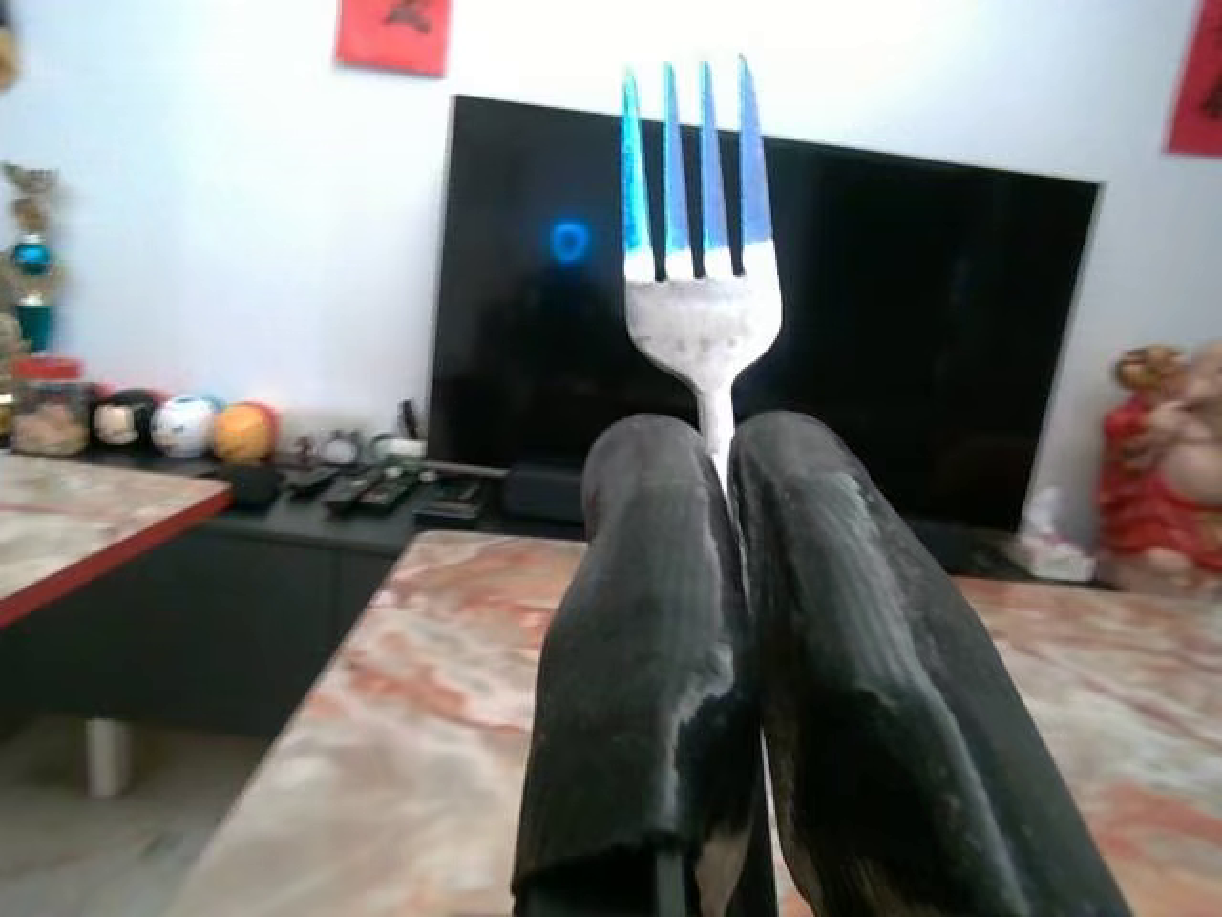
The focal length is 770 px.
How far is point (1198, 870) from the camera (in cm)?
36.2
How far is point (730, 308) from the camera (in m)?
0.12
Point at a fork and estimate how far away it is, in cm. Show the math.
Location: (707, 325)
Endpoints: (624, 282), (776, 266)
Span in the image = √((776 - 624)² + (282 - 266)²) = 153 px
Physical span ≈ 2.4 cm
Distance from the camera = focal length × physical span / span in the image = 770 × 2.4 / 153 = 12.1 cm
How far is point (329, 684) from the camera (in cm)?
43.9
